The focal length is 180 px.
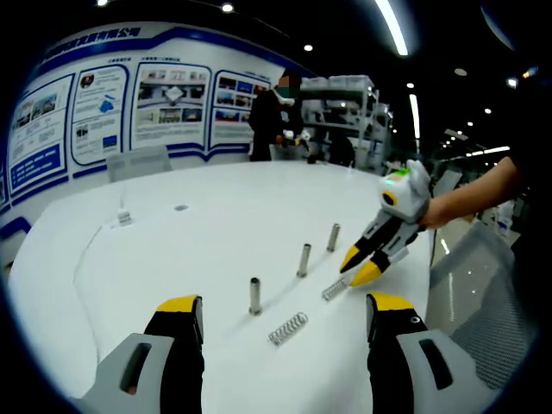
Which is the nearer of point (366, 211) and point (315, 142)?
point (366, 211)

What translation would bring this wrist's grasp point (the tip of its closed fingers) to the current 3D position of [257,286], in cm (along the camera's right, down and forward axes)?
(-3.0, 2.4, 7.1)

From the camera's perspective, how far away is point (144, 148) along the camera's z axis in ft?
2.666

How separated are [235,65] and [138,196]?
91.12 inches

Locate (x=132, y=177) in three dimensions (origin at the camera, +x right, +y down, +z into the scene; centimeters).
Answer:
(-82.2, -18.8, 74.9)

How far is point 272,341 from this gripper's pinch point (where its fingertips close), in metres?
0.105

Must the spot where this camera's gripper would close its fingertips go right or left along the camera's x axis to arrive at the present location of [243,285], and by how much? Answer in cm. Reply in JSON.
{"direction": "left", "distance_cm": 5.9}

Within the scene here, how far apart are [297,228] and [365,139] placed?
7.744 feet

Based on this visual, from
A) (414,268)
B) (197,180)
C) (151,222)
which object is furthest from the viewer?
(197,180)

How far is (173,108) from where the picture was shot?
5.102 feet

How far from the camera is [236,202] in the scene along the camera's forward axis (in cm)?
54.6

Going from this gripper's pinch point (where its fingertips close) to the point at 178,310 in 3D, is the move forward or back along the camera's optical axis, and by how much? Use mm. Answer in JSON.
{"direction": "back", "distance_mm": 38}

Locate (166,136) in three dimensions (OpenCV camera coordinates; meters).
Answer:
(-1.289, -0.839, 1.642)

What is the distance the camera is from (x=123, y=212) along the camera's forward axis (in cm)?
31.7

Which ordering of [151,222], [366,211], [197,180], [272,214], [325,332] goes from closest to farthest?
[325,332] < [151,222] < [272,214] < [366,211] < [197,180]

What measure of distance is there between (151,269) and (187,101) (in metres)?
2.141

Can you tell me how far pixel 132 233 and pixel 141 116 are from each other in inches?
72.75

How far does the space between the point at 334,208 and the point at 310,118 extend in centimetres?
231.2

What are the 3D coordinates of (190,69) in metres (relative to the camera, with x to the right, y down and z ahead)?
(-1.063, -1.652, 1.450)

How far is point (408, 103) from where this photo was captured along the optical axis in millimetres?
2833

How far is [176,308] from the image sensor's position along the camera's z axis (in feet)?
0.262

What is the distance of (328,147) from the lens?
227.0 centimetres

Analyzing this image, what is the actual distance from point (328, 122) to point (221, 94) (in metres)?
1.451

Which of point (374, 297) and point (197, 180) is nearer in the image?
point (374, 297)

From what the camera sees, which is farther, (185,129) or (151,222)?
(185,129)

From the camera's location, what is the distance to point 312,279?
0.903 feet

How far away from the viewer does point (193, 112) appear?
69.11 inches
